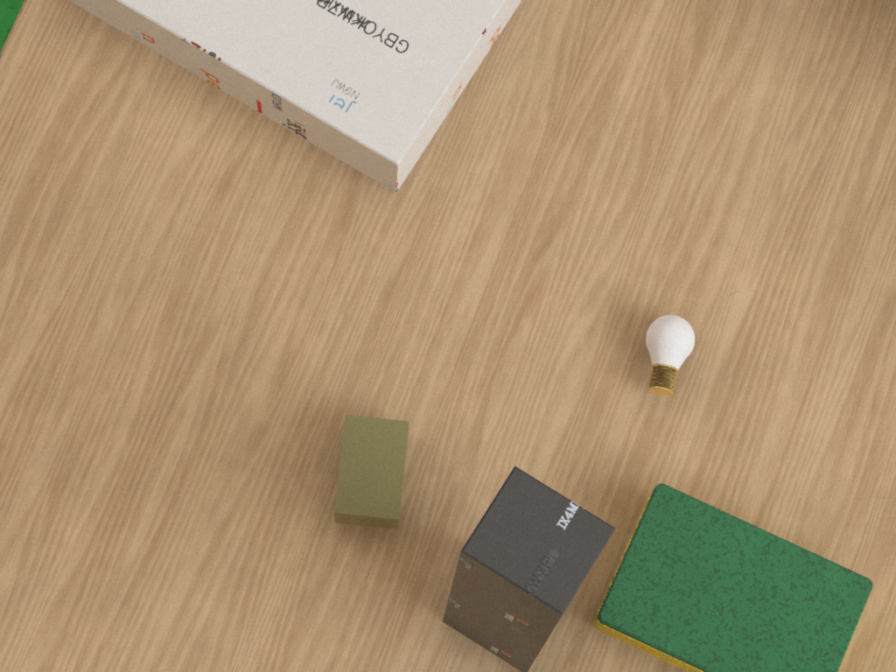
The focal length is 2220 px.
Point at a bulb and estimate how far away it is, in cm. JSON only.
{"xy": [668, 351], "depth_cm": 103.2}
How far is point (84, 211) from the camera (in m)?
1.059
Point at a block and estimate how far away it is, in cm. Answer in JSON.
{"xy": [371, 472], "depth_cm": 100.6}
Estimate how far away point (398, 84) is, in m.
1.040
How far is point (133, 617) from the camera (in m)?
1.009
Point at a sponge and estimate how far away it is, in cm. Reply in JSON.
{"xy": [728, 594], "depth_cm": 99.5}
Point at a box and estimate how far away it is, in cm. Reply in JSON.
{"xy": [522, 569], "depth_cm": 83.3}
